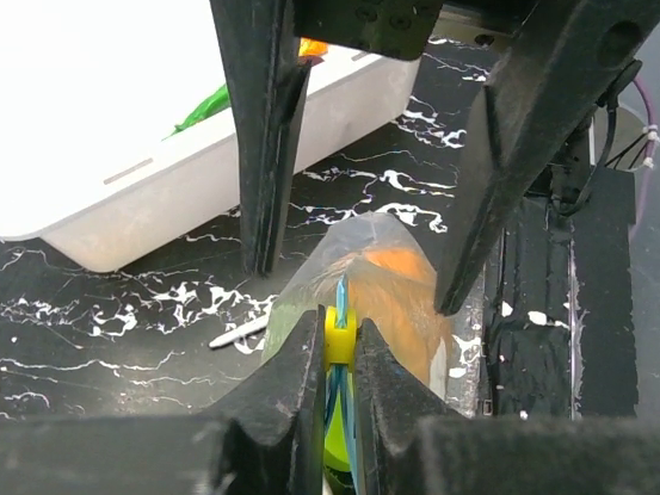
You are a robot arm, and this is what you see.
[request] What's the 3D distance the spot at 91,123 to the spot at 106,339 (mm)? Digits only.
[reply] 250
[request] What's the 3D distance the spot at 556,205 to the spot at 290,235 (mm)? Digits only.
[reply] 263
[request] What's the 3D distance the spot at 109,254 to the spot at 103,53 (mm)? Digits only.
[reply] 278
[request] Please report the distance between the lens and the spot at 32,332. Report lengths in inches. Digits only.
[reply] 18.4
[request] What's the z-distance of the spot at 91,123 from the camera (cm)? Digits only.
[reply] 57.1
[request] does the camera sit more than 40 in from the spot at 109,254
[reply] nope
